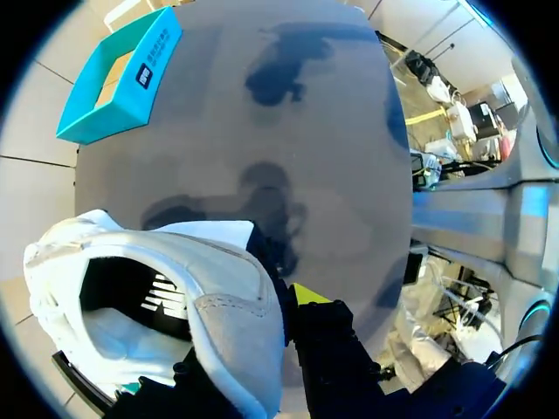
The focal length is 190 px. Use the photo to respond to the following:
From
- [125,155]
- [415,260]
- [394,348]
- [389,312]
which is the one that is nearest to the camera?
[125,155]

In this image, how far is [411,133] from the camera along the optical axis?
117.4cm

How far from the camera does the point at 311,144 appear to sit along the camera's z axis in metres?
0.35

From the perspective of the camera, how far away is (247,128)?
0.34 meters

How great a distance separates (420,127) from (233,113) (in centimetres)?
172.7

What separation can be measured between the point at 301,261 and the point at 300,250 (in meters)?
0.02

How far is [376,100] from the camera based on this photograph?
1.159 ft

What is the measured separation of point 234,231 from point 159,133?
37.0 cm

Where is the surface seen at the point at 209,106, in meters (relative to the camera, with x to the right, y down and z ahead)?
(-0.148, -0.232, 0.329)

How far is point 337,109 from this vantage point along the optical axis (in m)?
0.35

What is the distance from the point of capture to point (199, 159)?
13.16 inches

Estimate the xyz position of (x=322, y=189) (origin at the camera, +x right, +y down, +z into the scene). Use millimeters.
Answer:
(88, -47, 354)

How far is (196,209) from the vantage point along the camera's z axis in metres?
0.34

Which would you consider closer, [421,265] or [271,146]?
[271,146]

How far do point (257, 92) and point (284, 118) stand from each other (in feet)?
0.29

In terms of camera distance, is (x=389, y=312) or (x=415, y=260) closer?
(x=389, y=312)

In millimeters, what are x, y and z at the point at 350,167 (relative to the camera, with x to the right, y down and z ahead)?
(151, -97, 356)

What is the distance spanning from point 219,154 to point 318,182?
0.660 ft

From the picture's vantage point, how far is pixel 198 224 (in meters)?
0.11

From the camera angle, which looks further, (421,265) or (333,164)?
(421,265)

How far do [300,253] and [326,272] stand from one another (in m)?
0.07

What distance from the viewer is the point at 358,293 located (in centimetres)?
37.2

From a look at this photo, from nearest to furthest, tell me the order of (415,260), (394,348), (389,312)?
(389,312)
(415,260)
(394,348)
